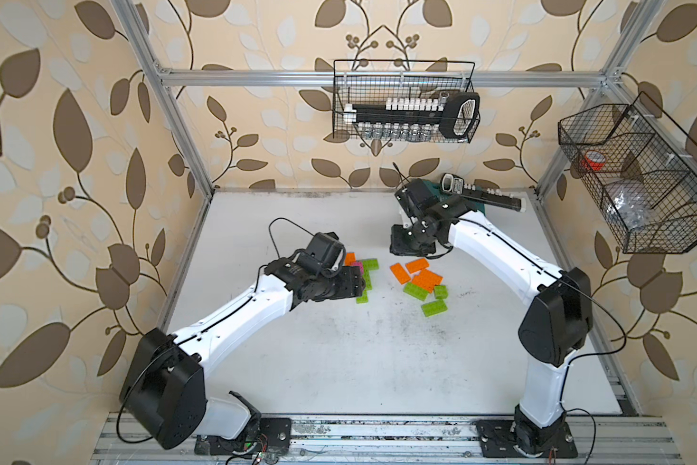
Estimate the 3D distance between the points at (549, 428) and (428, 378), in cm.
27.1
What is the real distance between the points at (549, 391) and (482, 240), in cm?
27.3
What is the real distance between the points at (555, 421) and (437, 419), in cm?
24.5
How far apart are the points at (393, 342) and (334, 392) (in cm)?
19.0
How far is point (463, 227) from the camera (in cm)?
59.5
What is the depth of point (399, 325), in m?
0.924
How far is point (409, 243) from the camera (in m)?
0.762
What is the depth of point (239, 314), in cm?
49.8
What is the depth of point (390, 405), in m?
0.804
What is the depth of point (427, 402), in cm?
80.9
